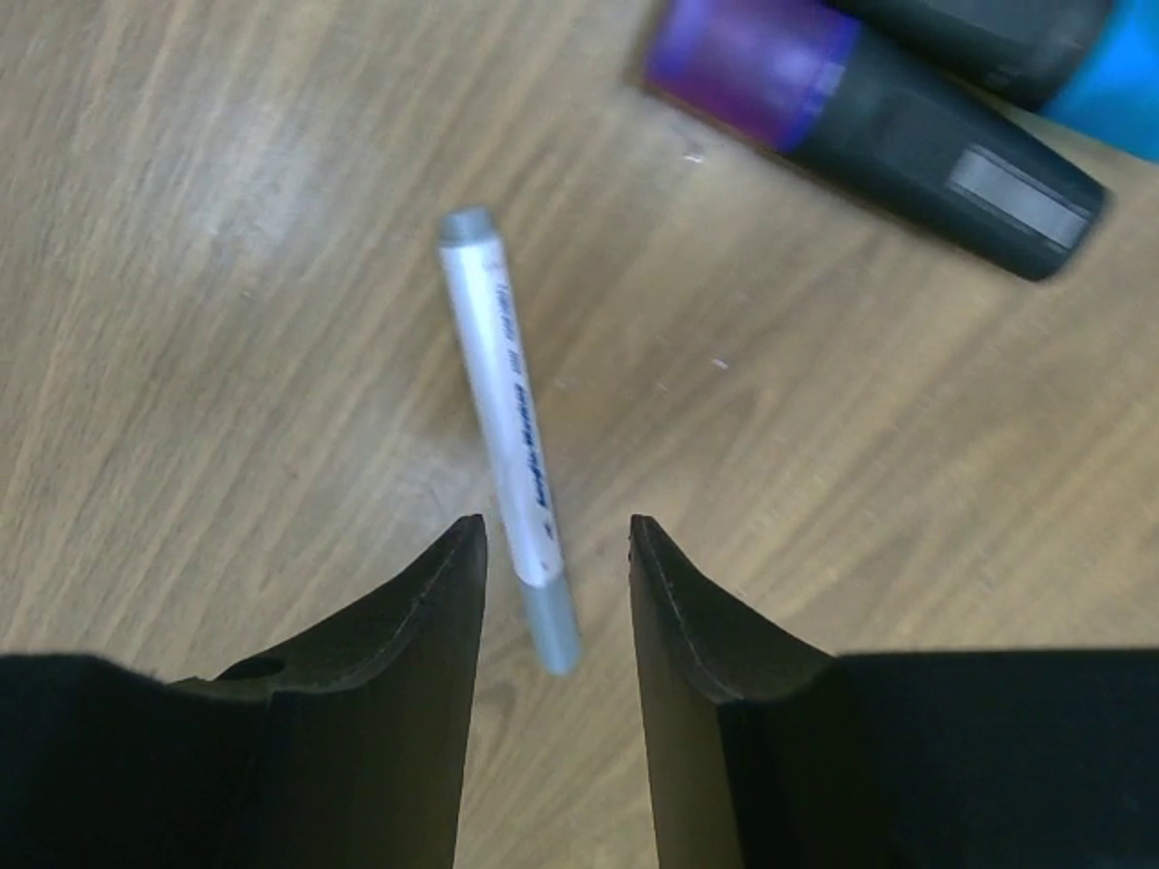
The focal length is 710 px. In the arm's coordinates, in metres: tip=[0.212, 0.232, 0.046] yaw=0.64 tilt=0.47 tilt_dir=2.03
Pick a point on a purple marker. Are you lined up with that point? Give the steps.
Purple marker: at (790, 73)
Going straight down, the gripper lands at: (548, 467)
Error right in the image ≈ 0.047 m
Error up in the image ≈ 0.087 m
Image right, in the arm's axes = (cos(yaw), sin(yaw)) = (cos(0.64), sin(0.64)) = (0.802, 0.597)
Image up, in the arm's axes = (-sin(yaw), cos(yaw)) = (-0.597, 0.802)
Move = error right × image right + error up × image up = 0.047 × (0.802, 0.597) + 0.087 × (-0.597, 0.802) = (-0.014, 0.098) m
Goal = tip + move = (0.212, 0.232) + (-0.014, 0.098) = (0.198, 0.330) m
Distance to move = √((-0.014)² + 0.098²) = 0.099 m
Lined up (within 0.02 m)? 0.099 ≥ 0.02, so no
